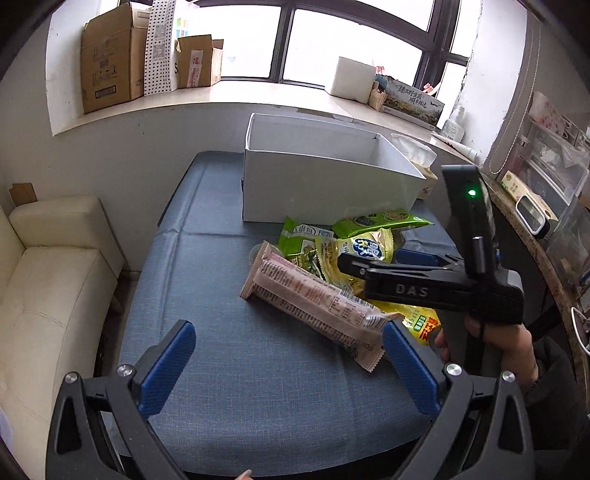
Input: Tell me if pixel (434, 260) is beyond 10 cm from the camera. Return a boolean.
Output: True
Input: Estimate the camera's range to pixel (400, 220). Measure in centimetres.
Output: 30.8 cm
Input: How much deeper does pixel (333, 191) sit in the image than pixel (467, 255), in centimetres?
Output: 19.7 cm
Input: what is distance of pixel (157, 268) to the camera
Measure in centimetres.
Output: 26.4 cm
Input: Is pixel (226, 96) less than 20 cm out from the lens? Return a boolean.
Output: False
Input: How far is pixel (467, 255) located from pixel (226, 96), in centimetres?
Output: 60.9 cm
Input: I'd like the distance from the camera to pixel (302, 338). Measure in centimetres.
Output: 24.0 cm
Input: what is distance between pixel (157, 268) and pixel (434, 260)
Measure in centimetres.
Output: 33.4 cm
